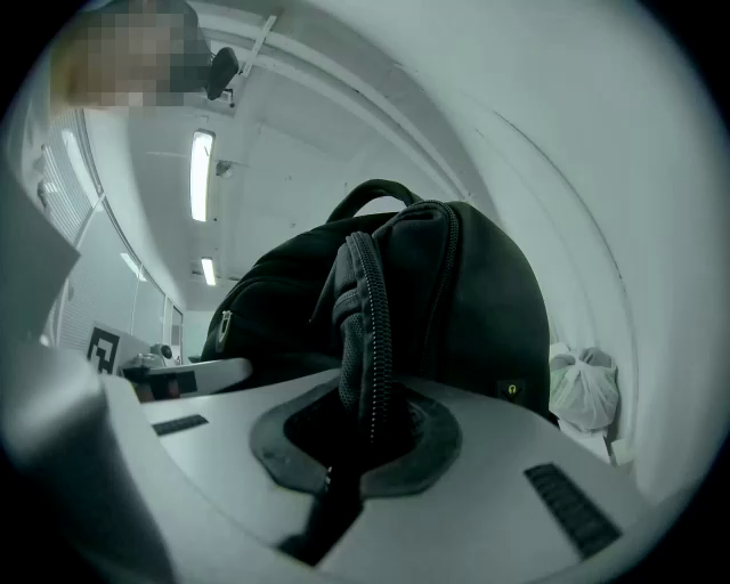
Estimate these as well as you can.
How far away does point column 226, row 165 sit from the point where this was shot? Answer in metres. Leave out the unit.
1.14
Let me know the depth of point column 392, row 138. Answer in metres. Leave out the unit.
1.27
Find the depth of point column 277, row 193. Answer in metres. Leave out the unit.
2.23
Checking: how far is point column 240, row 272 from my camera right now? Answer in metres. Leave out the unit.
3.85
Quick one: depth of point column 315, row 147? Answer in metres. Leave out the unit.
1.71
